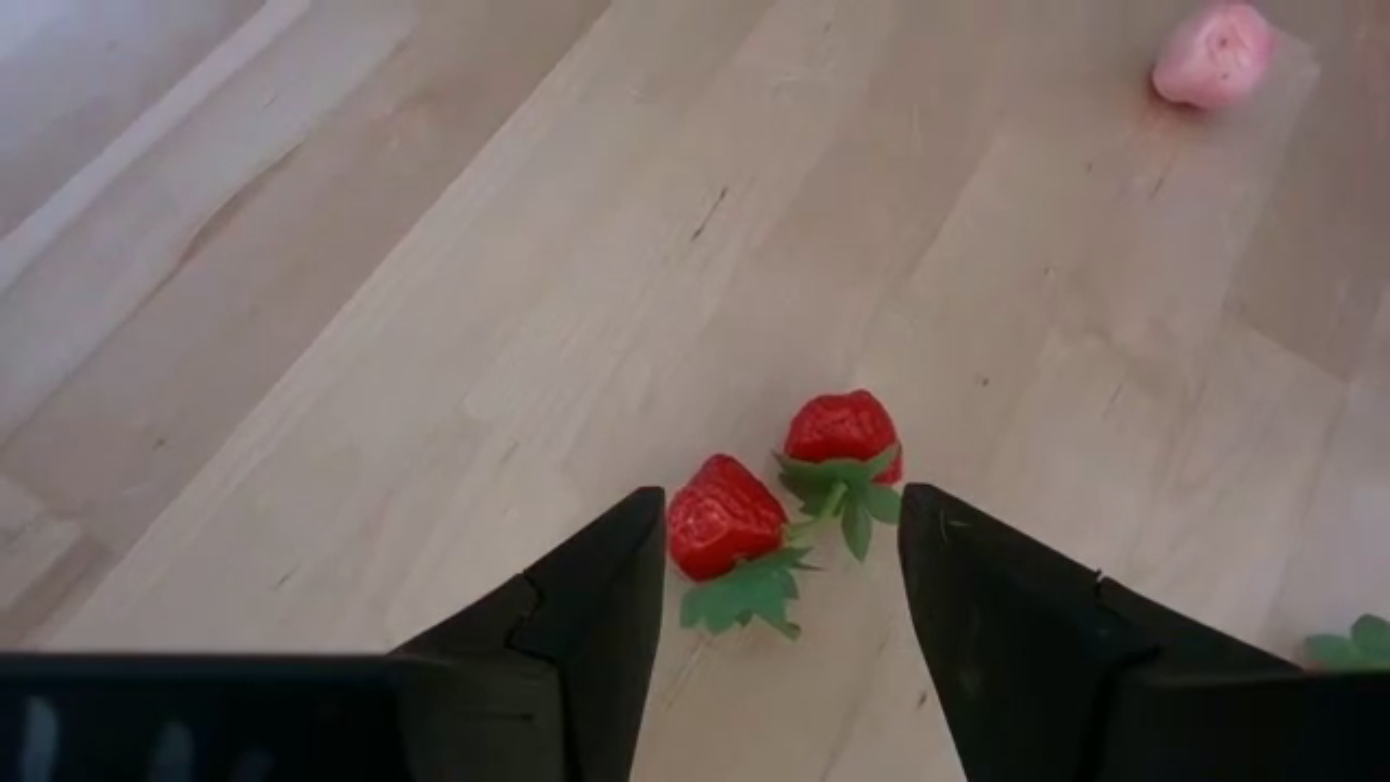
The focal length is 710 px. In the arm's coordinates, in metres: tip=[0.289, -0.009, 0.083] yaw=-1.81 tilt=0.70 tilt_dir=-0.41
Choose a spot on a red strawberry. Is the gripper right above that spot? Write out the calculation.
Red strawberry: at (726, 518)
Where the gripper would land: (706, 567)
Error right in the picture ≈ 0.004 m
Error up in the picture ≈ 0.011 m
Picture right, in the arm's axes = (cos(yaw), sin(yaw)) = (cos(-1.81), sin(-1.81)) = (-0.237, -0.972)
Picture up, in the arm's axes = (-sin(yaw), cos(yaw)) = (0.972, -0.237)
Move = error right × picture right + error up × picture up = 0.004 × (-0.237, -0.972) + 0.011 × (0.972, -0.237) = (0.010, -0.006) m
Goal = tip + move = (0.289, -0.009) + (0.010, -0.006) = (0.299, -0.015) m
Distance to move = √(0.010² + (-0.006)²) = 0.012 m
Lined up (within 0.02 m)? 0.012 < 0.02, so yes
